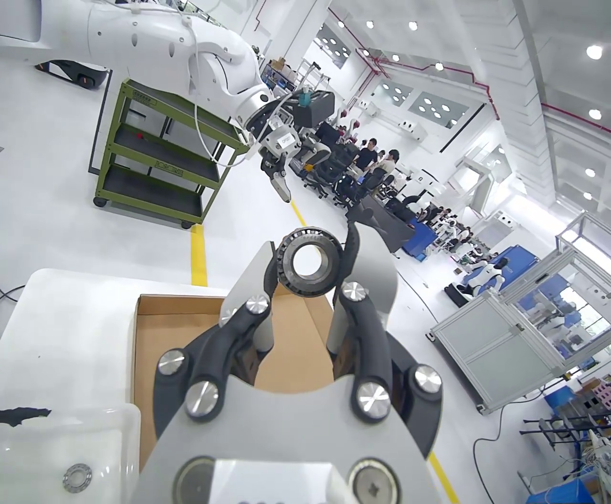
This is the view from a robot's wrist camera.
distance camera the bearing at pixel x=330, y=269
0.12 meters
Is the distance from the camera to the point at x=391, y=187 greater than the distance to the point at x=450, y=162?
no
Need depth of the point at x=72, y=371 from the camera.
0.37 meters
The point at x=468, y=28 or the point at x=188, y=252, which one's closer?
the point at x=188, y=252
depth from camera for the point at x=496, y=430
1.86 meters
